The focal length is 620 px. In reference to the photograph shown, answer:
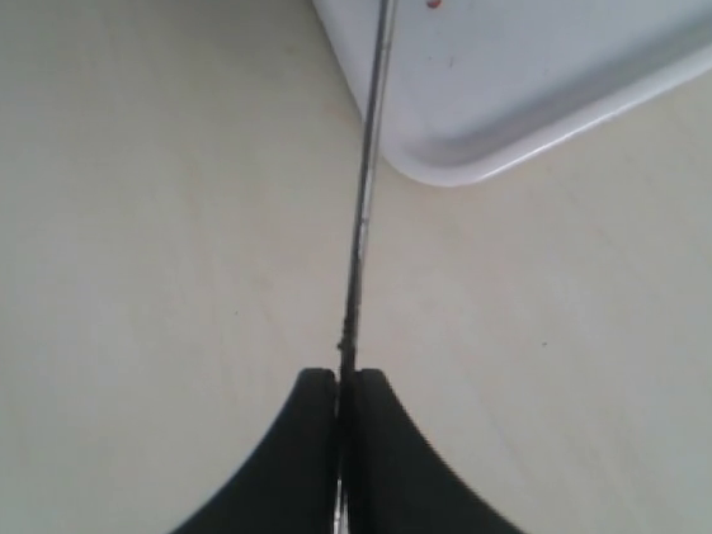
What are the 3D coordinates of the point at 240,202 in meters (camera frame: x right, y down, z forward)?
(-0.046, -0.026, 0.247)

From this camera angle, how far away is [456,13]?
0.23m

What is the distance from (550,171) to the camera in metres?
0.20

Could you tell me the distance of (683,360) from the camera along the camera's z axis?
0.18 meters

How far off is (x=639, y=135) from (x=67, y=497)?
0.817ft

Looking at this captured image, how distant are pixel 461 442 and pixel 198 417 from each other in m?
0.10

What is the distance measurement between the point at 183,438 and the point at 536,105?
175mm

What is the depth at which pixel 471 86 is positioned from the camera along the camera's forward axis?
0.22 meters

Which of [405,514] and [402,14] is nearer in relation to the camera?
[405,514]

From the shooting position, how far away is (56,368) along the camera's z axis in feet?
0.87

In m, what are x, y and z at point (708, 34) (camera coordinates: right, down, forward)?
(0.107, -0.071, 0.191)

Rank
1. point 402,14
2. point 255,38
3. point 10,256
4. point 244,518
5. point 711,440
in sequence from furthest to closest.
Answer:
point 10,256, point 255,38, point 402,14, point 711,440, point 244,518

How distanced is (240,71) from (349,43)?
0.166ft

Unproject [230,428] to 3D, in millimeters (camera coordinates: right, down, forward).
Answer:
(-46, 59, 232)

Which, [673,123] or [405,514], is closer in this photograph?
[405,514]

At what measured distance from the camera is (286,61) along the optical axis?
25.1 cm

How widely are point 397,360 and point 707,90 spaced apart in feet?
0.42

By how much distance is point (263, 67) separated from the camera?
0.25m

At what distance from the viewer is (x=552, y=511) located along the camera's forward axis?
189 millimetres

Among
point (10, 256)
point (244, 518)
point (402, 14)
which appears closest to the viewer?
point (244, 518)

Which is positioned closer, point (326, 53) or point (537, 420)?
point (537, 420)

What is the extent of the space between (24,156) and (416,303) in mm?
208

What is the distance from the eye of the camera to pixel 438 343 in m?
0.21
